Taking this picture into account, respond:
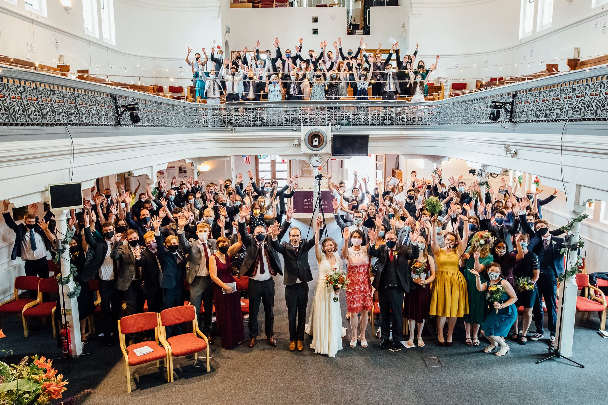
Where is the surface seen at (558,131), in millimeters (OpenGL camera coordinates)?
(3889, 1090, -6344)

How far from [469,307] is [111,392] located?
5357mm

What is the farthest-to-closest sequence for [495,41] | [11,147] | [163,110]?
[495,41], [163,110], [11,147]

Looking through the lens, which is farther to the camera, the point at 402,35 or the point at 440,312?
the point at 402,35

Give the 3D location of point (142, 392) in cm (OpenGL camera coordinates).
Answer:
(-215, -252, -561)

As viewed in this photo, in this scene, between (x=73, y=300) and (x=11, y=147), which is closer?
(x=11, y=147)

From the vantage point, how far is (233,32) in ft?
66.5

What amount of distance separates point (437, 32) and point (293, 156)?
9.73 meters

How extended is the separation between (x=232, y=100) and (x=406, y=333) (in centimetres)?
986

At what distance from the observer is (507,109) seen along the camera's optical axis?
7.76m

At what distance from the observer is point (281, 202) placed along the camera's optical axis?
10.4 meters

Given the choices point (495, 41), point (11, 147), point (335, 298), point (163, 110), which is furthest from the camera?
point (495, 41)

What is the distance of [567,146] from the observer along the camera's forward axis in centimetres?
613

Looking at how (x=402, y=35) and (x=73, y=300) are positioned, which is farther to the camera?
(x=402, y=35)

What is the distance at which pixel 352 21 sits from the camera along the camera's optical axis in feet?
72.4

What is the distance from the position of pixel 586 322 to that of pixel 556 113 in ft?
12.9

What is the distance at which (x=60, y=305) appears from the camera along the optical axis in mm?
6420

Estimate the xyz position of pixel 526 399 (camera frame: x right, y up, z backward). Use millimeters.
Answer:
(2829, -2510, -5327)

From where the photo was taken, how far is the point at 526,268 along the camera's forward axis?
6561mm

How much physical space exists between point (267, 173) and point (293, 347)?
13567 millimetres

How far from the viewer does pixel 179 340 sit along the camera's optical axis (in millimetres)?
6057

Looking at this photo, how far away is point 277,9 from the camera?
20.0 m

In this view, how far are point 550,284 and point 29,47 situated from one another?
13750 mm
